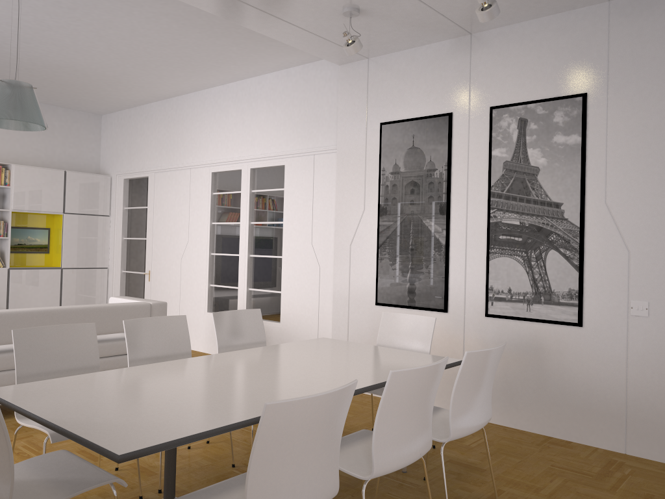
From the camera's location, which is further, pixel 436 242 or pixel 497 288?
pixel 436 242

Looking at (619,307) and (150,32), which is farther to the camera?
(150,32)

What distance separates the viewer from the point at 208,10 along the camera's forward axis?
15.3 ft

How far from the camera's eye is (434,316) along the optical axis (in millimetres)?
5181

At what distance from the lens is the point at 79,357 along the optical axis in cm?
340

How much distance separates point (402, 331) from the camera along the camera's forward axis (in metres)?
4.37

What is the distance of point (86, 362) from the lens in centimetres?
342

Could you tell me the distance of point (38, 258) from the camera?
8.67m

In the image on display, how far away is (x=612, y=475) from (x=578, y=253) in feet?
5.12

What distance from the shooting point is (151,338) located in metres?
3.80

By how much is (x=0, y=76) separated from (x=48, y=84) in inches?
21.6

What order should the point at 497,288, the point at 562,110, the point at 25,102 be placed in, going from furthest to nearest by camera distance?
the point at 497,288 → the point at 562,110 → the point at 25,102

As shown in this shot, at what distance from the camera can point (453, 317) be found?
506cm

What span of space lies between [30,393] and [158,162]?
20.2ft

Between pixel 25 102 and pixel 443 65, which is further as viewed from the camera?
pixel 443 65

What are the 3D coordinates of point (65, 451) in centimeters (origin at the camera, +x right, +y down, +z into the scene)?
(-120, 96, 258)

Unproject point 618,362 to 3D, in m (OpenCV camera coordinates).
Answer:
(2.08, 0.91, 4.19)

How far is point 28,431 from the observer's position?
168 inches

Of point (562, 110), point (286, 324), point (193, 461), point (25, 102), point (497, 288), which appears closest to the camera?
point (193, 461)

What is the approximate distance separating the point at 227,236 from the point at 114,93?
107 inches

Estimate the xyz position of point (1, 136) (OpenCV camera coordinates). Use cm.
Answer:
(-479, -147, 834)

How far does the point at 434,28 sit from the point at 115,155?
20.0 ft

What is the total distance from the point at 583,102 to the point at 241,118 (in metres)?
4.20
